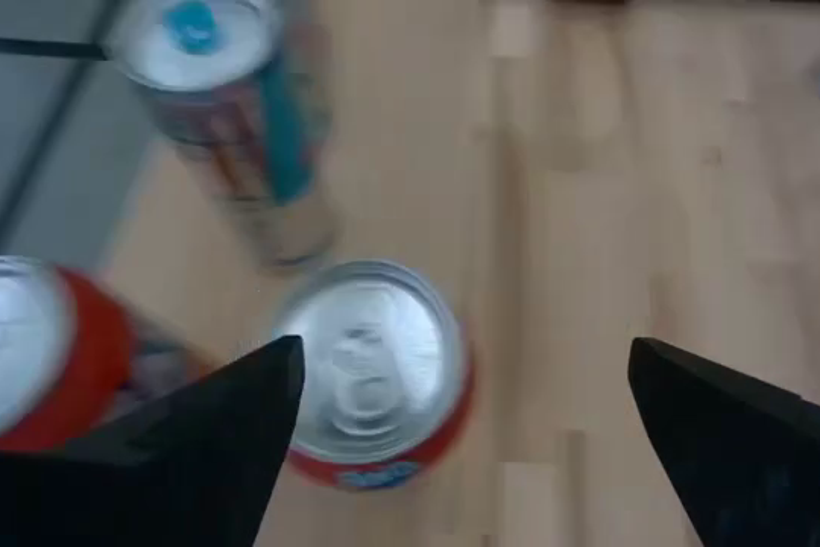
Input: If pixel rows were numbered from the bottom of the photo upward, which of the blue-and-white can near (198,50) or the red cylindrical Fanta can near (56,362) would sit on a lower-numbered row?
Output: The red cylindrical Fanta can.
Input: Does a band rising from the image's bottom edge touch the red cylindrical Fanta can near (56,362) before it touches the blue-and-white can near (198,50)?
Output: Yes.
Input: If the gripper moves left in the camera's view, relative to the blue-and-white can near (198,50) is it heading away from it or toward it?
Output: Toward it.
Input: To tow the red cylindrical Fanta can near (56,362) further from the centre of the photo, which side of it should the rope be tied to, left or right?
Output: Left.
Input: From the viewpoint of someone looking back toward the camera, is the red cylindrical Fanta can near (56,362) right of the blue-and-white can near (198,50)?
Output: Yes.
